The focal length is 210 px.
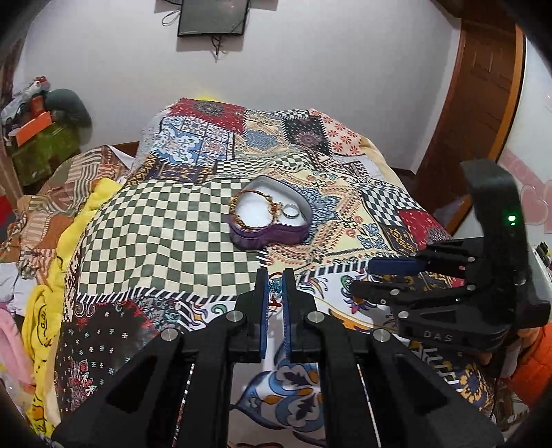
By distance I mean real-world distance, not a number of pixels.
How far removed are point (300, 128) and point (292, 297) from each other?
0.713 meters

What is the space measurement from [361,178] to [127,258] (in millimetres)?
458

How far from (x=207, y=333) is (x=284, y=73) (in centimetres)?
148.5

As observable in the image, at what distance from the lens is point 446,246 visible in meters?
0.158

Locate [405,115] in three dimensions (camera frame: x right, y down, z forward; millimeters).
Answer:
(1176, -971, 1494)

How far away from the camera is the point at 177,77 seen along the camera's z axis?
1001mm

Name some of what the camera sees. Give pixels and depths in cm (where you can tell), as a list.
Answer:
- patchwork bedspread [173, 241]: 22.8 cm
- silver ring [291, 211]
- wooden door [476, 86]
- purple heart-shaped tin [273, 234]: 24.4 cm
- gold chain bracelet [242, 215]

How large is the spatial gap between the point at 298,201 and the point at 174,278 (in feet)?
0.581

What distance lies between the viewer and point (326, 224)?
0.264 metres

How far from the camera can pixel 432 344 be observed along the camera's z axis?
86 millimetres

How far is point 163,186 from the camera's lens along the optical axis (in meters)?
0.272

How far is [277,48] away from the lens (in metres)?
1.010

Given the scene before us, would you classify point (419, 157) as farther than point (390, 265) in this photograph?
Yes

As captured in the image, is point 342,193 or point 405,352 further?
point 342,193

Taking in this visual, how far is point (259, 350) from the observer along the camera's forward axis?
0.218 feet

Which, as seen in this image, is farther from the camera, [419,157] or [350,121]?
[419,157]

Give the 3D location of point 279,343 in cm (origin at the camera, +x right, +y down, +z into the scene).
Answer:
(0.3, 9.5, 14.7)

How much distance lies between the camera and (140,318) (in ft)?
0.476
